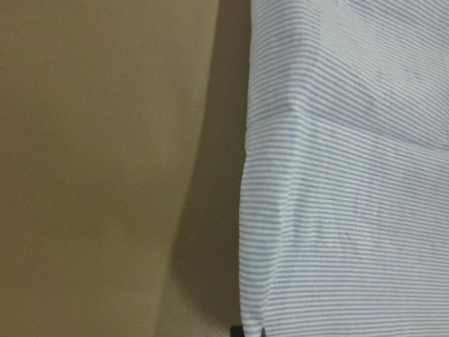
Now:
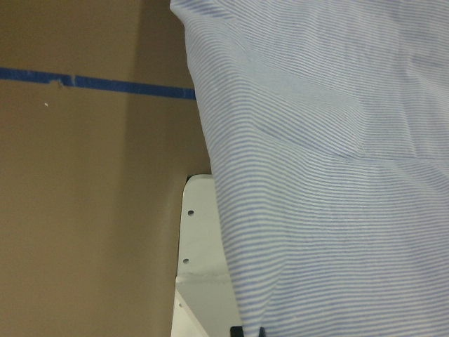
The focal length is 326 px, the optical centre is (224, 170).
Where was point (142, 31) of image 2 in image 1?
out of view
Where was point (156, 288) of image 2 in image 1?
out of view
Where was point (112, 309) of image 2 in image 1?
out of view
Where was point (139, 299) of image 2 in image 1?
out of view
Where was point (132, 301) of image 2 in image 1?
out of view
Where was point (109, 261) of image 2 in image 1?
out of view
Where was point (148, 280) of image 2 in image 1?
out of view
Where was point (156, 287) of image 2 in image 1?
out of view
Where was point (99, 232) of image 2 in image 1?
out of view
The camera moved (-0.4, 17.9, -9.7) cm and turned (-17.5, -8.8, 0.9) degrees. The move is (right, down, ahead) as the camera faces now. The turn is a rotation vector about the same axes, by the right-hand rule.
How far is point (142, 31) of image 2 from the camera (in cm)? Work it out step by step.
Same point in image 1: out of view, so can't triangulate
Depth: about 29.2 cm
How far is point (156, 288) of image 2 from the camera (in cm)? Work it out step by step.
Same point in image 1: out of view, so can't triangulate
Depth: about 37.5 cm
